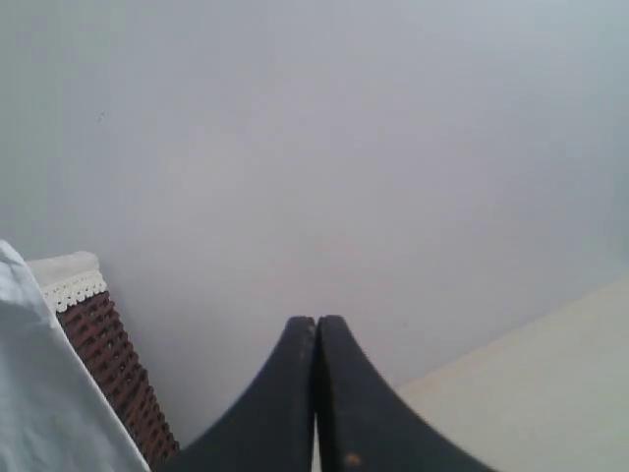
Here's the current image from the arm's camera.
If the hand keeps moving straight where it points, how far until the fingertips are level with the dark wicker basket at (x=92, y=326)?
The dark wicker basket at (x=92, y=326): 315 millimeters.
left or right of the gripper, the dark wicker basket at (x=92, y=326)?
Confirmed: left.
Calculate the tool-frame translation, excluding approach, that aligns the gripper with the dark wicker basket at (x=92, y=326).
Move 215 millimeters to the left and 196 millimeters down.
